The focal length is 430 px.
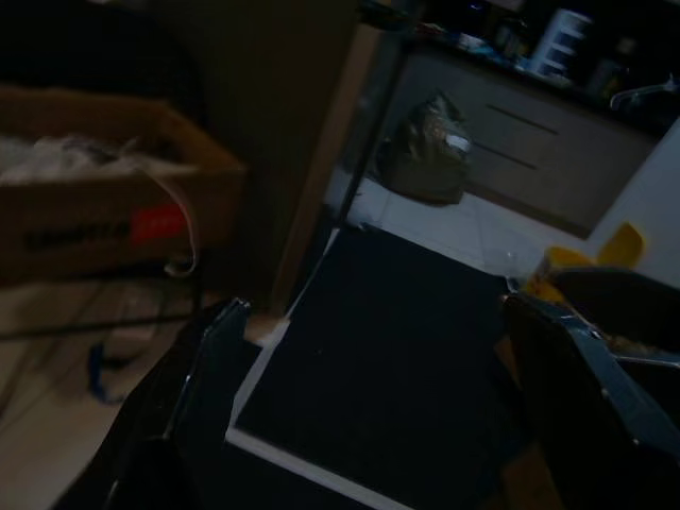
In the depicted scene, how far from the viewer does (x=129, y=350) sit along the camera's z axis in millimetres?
1009

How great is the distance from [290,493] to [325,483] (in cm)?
7.7

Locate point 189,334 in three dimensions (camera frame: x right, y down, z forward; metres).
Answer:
(-0.031, 0.016, 0.087)

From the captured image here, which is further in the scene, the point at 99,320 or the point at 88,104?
the point at 99,320

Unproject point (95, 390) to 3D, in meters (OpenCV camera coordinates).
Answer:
(-0.525, 0.288, 0.907)

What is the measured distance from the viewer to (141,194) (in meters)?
0.63

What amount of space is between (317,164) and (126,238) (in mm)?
457

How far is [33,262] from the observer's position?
58.3cm

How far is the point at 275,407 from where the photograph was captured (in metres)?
1.00

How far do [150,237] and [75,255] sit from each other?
10.7 centimetres

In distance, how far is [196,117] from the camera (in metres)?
0.94

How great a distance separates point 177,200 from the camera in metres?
0.68

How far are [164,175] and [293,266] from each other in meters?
0.52

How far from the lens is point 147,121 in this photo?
2.876 ft

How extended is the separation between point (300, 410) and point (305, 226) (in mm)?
436

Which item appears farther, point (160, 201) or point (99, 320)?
point (99, 320)

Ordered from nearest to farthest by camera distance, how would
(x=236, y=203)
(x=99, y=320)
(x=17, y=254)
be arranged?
(x=17, y=254), (x=236, y=203), (x=99, y=320)

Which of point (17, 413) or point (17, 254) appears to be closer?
point (17, 254)

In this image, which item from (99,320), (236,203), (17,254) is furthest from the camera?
(99,320)

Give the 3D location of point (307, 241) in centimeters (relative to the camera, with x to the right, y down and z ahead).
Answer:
(-9.1, -3.0, 107.9)

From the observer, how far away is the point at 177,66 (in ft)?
2.96

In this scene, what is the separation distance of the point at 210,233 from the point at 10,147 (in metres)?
0.31

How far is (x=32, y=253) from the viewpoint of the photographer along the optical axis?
0.57m
